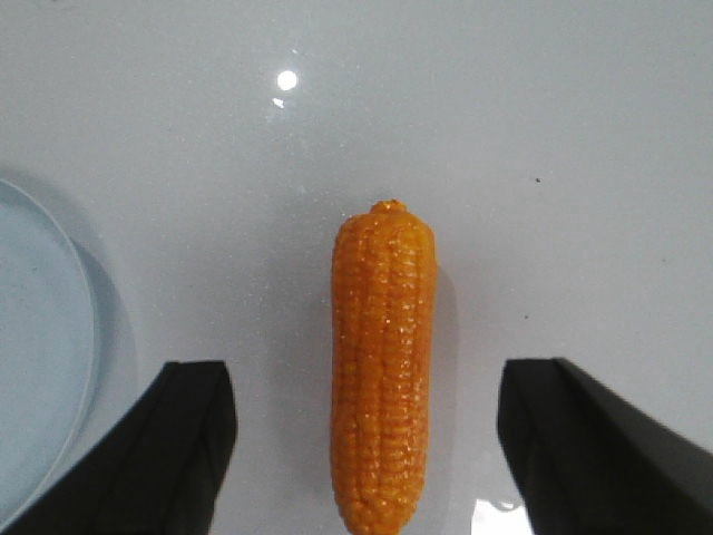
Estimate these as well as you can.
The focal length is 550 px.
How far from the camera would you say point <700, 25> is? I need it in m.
The camera is 0.269 m from point <700, 25>.
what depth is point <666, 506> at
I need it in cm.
6.9 cm or so.
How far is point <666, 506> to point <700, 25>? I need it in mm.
~278 mm
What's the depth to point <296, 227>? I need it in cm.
It's 27.0 cm away.
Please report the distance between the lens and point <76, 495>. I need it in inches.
2.9 in.
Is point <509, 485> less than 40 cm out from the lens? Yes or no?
yes
